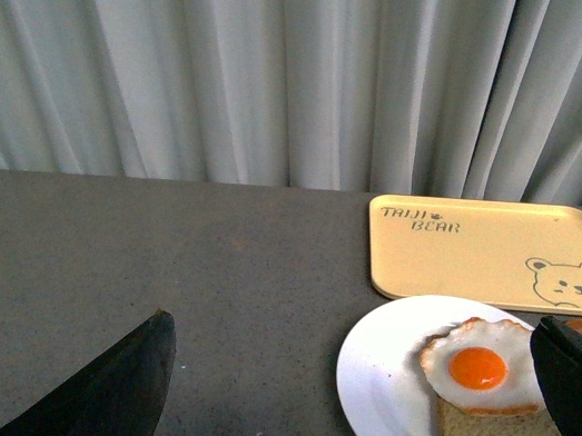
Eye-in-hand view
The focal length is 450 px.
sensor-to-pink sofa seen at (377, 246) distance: pink sofa not found
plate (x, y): (383, 378)
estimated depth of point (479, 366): 349mm
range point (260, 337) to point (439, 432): 182mm
